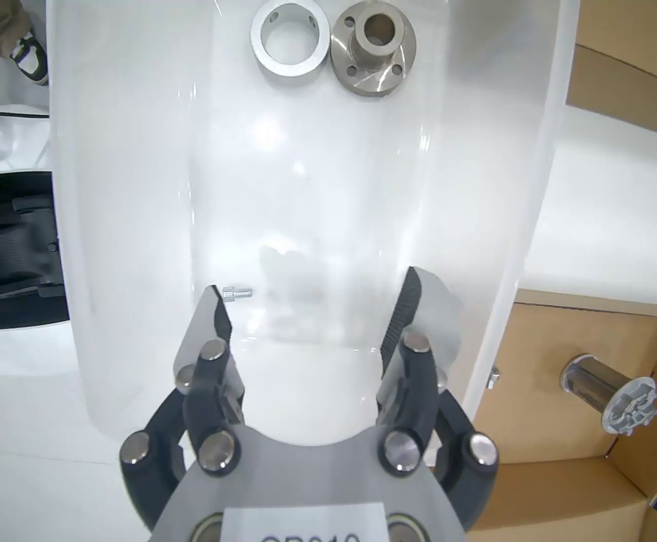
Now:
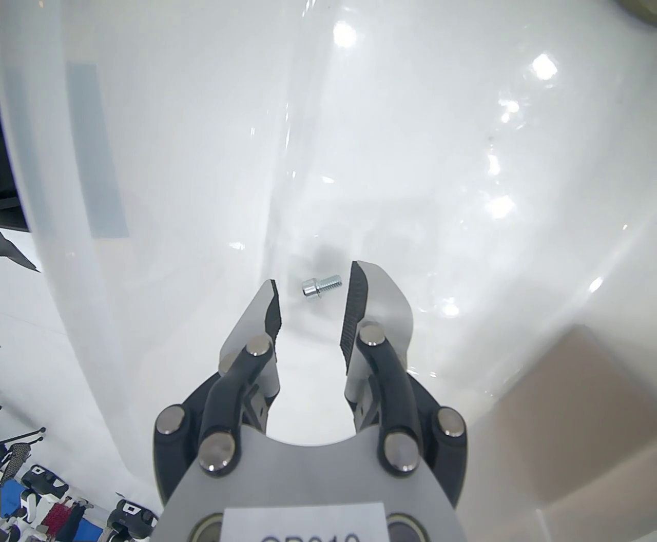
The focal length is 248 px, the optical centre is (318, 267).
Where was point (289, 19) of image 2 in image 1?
[184, 124]
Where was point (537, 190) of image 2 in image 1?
[353, 191]
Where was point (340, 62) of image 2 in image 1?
[218, 142]
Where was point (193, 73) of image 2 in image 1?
[129, 159]
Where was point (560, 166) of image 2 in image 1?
[360, 175]
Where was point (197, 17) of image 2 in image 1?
[129, 128]
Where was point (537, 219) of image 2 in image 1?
[361, 208]
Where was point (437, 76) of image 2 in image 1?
[274, 141]
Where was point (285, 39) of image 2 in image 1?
[184, 134]
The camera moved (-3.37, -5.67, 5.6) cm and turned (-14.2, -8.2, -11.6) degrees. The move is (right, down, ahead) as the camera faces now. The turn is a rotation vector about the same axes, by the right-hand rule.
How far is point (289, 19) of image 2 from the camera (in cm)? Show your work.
In image 1: (184, 124)
Lens distortion: too large to triangulate
Depth by eye: about 9.4 cm
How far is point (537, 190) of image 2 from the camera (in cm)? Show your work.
In image 1: (353, 191)
Lens distortion: too large to triangulate
Depth by eye: about 10.7 cm
